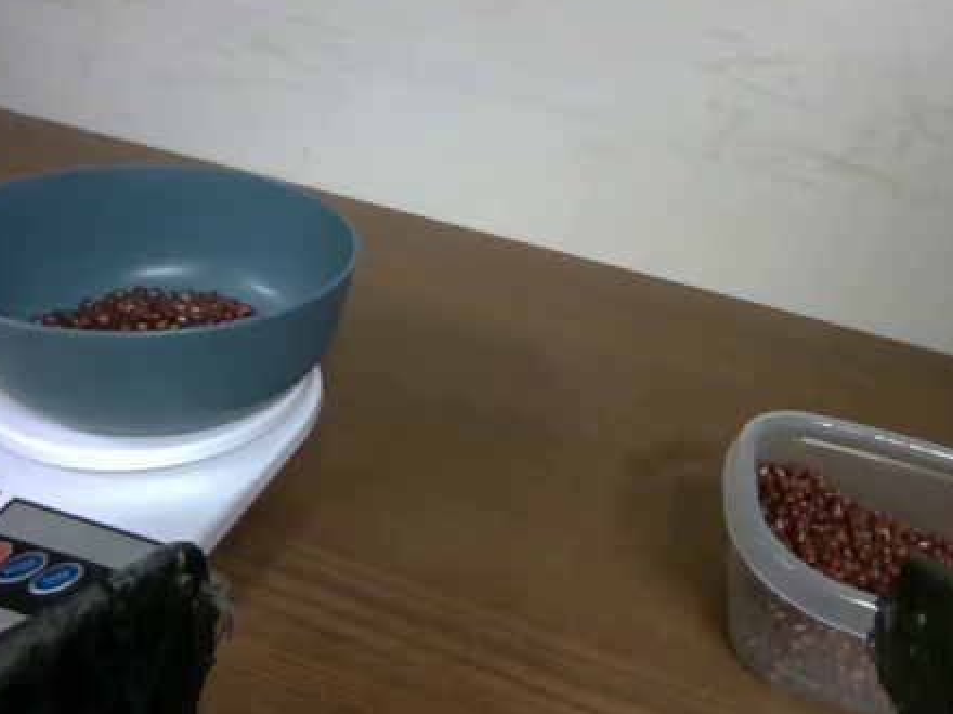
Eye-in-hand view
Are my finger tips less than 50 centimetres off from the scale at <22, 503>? yes
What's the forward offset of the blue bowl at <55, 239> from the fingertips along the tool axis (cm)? I'd say 25.4 centimetres.
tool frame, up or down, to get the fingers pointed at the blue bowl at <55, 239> Go down.
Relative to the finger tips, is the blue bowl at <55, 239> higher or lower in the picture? In the picture, the blue bowl at <55, 239> appears higher than the finger tips.
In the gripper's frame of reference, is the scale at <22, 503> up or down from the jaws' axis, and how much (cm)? The gripper should go 10.4 centimetres down.
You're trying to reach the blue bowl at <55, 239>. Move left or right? Left.
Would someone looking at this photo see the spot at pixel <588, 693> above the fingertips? No.
